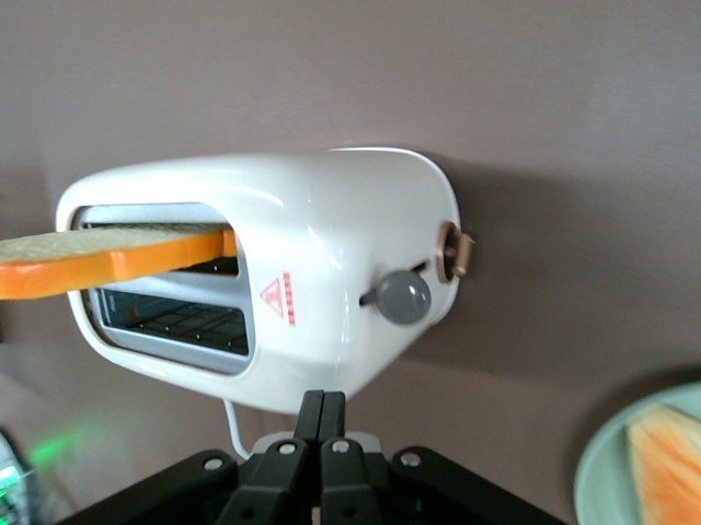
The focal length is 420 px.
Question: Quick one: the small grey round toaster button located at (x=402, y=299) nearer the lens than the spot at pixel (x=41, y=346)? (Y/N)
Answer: Y.

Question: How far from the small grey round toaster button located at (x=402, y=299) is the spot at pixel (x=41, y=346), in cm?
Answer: About 75.6 cm.

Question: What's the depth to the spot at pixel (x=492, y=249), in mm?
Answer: About 295 mm.

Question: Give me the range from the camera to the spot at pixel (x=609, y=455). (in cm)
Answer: About 27.0 cm.

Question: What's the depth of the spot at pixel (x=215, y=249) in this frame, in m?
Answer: About 0.217 m.

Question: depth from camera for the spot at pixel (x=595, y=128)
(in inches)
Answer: About 9.8 in.

